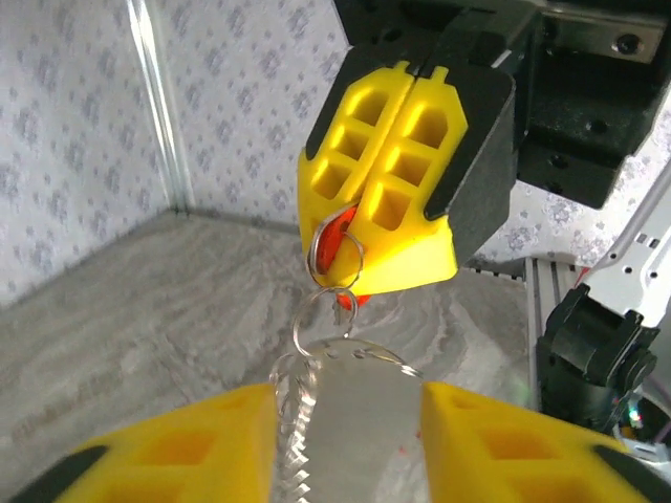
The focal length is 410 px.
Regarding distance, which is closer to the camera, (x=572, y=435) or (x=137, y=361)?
(x=572, y=435)

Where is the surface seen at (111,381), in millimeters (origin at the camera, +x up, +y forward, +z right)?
(-155, 486, -273)

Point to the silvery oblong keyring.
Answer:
(288,420)

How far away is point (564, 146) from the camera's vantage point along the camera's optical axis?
5.10 inches

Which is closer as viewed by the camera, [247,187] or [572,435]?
[572,435]

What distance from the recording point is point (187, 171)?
0.899m

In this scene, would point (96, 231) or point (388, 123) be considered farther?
point (96, 231)

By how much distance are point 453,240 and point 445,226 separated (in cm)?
1.1

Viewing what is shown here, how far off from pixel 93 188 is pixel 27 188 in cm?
11.5

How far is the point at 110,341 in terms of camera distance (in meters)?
0.545

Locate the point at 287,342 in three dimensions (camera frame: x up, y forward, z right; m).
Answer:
(-0.119, 0.544, -0.070)

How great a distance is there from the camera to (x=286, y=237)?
0.782 metres

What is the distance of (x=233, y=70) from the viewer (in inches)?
29.44

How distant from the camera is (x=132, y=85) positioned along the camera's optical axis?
0.771 meters

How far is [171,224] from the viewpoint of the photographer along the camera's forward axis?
82.5 centimetres

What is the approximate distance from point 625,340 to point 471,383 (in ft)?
0.588

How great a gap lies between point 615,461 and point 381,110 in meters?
0.098

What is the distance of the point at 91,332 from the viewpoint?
0.557 m
